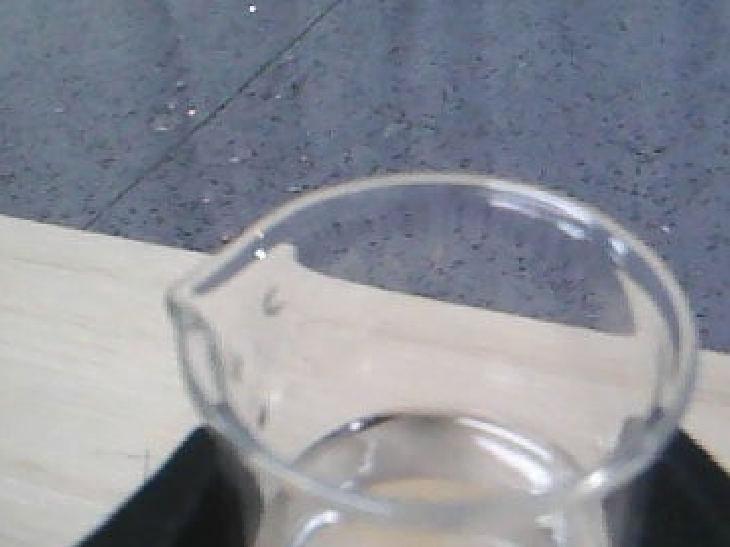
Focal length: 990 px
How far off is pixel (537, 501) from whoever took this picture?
Pixel (537, 501) sits about 3.8 inches away.
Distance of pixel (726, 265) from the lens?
That's 10.7 inches.
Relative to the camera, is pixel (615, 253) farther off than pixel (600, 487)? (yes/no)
yes
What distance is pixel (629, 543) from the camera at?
It's 4.3 inches away.
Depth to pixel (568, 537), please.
It's roughly 4.1 inches from the lens.
